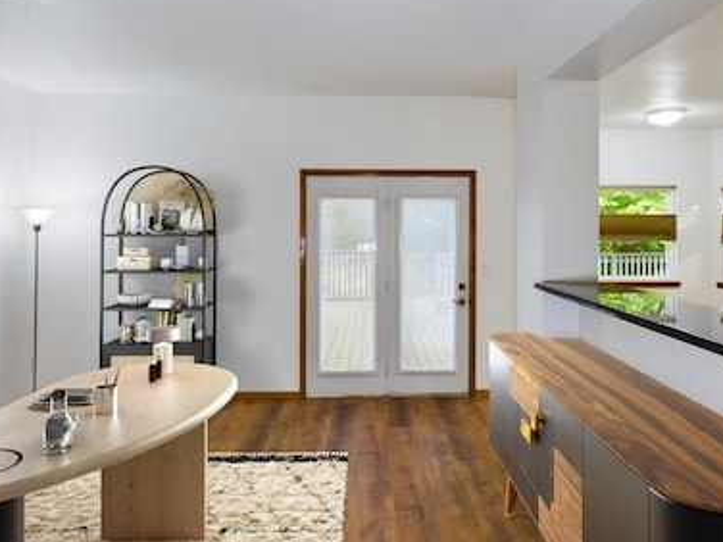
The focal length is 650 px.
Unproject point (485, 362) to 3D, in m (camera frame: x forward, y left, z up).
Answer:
(5.57, -1.07, -0.77)

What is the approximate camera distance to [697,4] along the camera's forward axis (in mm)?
2286

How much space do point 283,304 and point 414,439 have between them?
166cm

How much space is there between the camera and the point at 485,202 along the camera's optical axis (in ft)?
17.9

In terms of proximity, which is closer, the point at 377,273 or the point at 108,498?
the point at 108,498

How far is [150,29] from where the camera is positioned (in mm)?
3599

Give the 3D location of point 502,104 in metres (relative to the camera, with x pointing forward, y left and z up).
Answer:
(5.42, -1.22, 1.43)

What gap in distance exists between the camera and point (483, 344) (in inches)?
219

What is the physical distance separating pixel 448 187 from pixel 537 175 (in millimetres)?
1817

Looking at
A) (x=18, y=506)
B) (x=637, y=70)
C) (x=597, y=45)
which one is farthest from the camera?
(x=637, y=70)

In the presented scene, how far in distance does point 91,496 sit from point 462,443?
7.52 feet

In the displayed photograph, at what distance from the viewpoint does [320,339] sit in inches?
220

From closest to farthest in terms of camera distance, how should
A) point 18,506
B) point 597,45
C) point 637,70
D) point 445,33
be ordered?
point 18,506 < point 597,45 < point 445,33 < point 637,70

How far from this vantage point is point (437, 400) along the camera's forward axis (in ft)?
18.1

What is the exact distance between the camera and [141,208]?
5.08 m

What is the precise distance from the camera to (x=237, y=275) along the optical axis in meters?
5.49

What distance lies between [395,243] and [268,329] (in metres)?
1.30

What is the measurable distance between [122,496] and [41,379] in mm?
2870

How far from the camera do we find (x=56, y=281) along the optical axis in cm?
546

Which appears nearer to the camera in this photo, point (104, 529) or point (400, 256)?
point (104, 529)

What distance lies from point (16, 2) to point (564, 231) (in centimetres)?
311

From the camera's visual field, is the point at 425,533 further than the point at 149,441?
Yes

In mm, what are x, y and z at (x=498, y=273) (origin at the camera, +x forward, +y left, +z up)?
(5532, -1184, -14)
